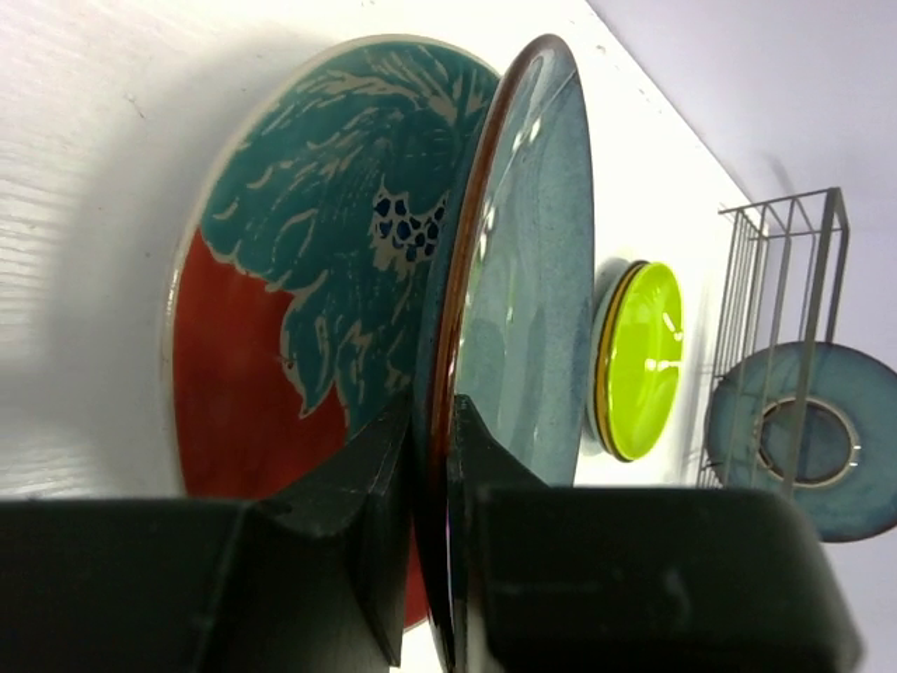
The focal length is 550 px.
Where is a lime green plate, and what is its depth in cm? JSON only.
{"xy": [648, 358], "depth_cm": 43.7}
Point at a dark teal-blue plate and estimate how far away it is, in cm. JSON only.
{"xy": [526, 267], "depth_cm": 22.3}
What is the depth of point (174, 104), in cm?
15.5
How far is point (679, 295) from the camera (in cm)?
45.0
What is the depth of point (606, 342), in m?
0.36
